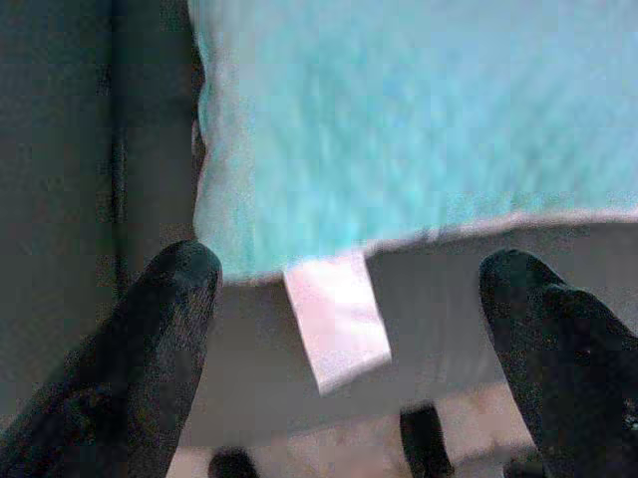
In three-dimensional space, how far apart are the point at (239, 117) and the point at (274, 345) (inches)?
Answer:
5
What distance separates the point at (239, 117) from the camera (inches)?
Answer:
7
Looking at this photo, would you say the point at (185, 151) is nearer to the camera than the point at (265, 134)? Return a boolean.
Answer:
false
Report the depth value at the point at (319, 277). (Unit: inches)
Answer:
8
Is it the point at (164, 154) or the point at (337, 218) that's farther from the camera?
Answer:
point at (164, 154)
